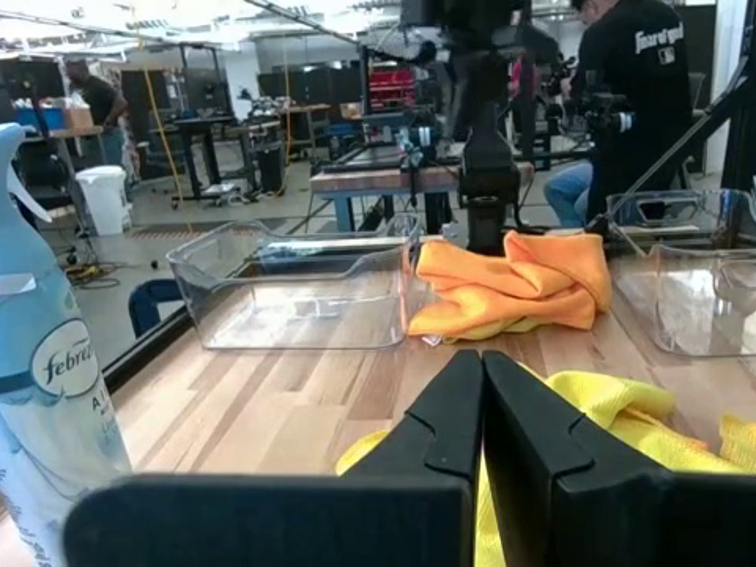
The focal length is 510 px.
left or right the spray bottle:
left
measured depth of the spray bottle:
9.3 inches
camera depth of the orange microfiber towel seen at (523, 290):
20.7 inches
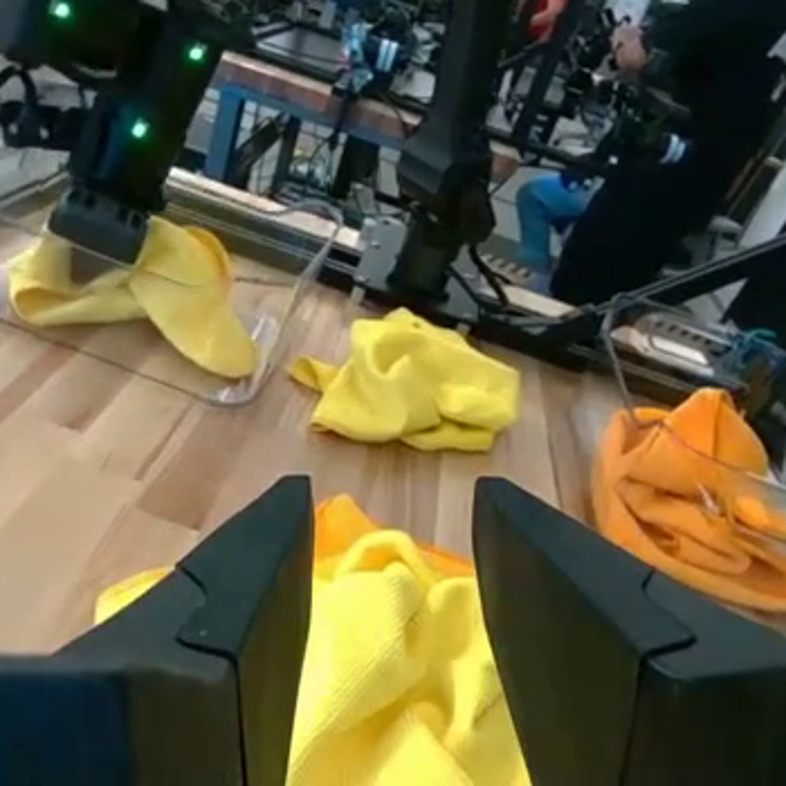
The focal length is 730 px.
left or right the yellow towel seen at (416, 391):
right
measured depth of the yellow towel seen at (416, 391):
20.5 inches
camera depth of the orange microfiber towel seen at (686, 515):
18.9 inches
